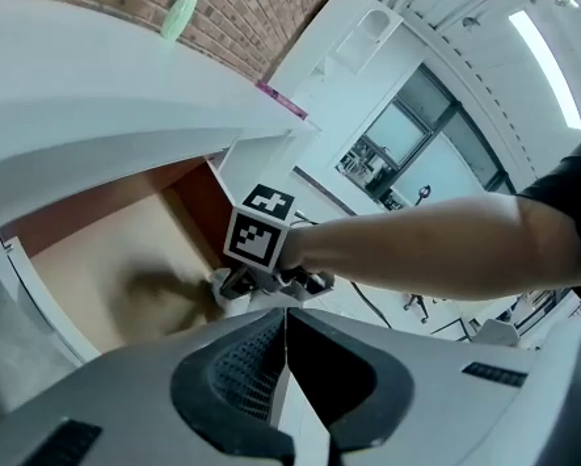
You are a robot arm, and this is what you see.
drawer pixel: (113, 261)
measured depth of the spot at (329, 122): 104.2 inches
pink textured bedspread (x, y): Not visible
the spot at (185, 277) camera depth: 12.5 inches
